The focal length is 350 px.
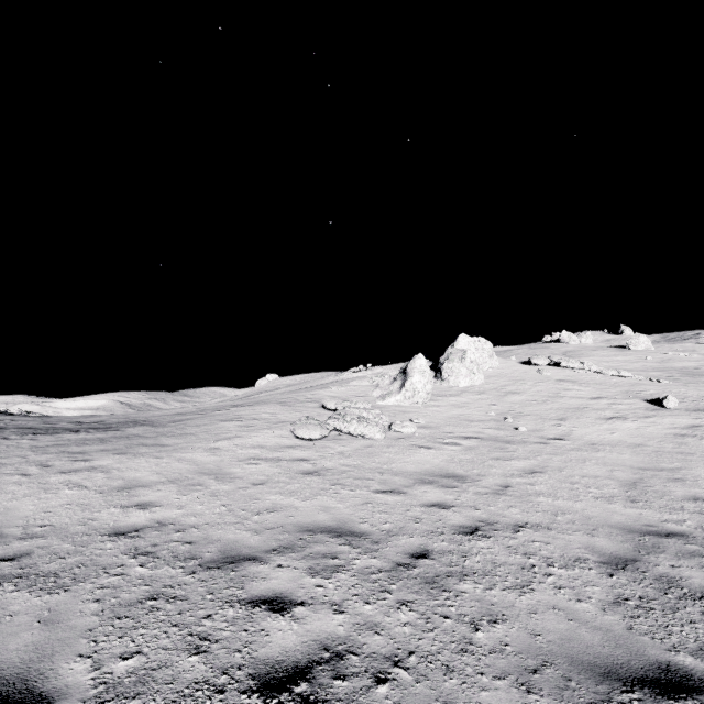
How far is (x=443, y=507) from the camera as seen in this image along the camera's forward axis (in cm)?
720

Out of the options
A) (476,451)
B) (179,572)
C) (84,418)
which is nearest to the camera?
(179,572)

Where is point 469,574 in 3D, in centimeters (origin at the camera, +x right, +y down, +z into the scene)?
(165, 313, 495)

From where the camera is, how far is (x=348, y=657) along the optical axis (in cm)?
344

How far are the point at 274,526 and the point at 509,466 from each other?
6.77 meters

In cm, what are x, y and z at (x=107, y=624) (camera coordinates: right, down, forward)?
(-258, 287, 371)

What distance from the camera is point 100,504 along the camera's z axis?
6.89 meters

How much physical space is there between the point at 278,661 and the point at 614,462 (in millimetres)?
10645

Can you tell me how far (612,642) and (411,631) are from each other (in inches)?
84.8

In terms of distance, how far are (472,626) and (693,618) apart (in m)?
2.72

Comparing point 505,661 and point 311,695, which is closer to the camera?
point 311,695

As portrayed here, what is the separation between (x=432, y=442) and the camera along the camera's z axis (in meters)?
11.8

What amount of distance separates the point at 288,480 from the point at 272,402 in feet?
33.6

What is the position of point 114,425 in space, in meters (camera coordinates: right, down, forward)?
(-11.23, 3.46, 16.67)

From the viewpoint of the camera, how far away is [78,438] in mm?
12891

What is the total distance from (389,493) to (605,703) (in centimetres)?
499

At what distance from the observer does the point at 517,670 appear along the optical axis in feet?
11.1

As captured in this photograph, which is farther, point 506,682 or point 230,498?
point 230,498

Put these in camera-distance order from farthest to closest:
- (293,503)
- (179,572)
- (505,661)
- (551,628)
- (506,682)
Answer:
(293,503)
(179,572)
(551,628)
(505,661)
(506,682)

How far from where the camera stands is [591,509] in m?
7.34

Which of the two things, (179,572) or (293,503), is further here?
(293,503)

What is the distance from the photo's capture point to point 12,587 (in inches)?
169

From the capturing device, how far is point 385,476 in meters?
8.90
